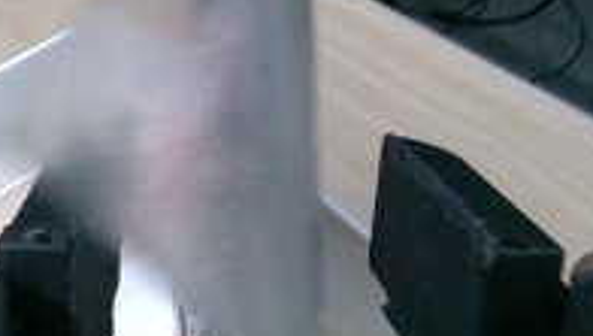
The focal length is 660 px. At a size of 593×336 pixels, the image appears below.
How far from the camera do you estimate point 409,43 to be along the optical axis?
0.43 metres

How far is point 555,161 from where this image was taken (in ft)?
1.23

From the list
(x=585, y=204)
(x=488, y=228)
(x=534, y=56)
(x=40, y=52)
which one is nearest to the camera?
(x=488, y=228)

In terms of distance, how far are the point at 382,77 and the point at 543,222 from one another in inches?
4.88

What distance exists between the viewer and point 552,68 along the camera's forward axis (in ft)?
4.57

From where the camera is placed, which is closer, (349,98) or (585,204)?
(585,204)

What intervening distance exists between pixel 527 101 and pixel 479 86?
0.03 meters

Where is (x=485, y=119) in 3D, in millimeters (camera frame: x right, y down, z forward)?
(104, -28, 393)

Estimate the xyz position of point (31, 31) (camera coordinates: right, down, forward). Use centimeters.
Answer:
(-18.6, -9.6, 43.8)

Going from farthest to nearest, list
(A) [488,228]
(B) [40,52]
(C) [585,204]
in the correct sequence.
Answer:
1. (C) [585,204]
2. (B) [40,52]
3. (A) [488,228]

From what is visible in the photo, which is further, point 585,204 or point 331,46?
point 331,46

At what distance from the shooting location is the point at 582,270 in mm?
331

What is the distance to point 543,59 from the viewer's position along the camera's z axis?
1408 millimetres

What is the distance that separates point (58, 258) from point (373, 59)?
0.37 metres

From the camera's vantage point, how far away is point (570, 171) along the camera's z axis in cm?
37.0

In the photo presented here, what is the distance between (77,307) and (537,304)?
5.0 cm

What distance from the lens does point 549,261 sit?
0.08 meters

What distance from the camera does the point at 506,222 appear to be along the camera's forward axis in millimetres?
81

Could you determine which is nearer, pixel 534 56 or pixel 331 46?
pixel 331 46

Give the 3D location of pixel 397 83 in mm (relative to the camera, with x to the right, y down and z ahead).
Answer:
(59, -51, 410)

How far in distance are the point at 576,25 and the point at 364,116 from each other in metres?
1.23

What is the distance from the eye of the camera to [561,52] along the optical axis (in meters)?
1.42

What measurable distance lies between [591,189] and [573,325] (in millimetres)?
316
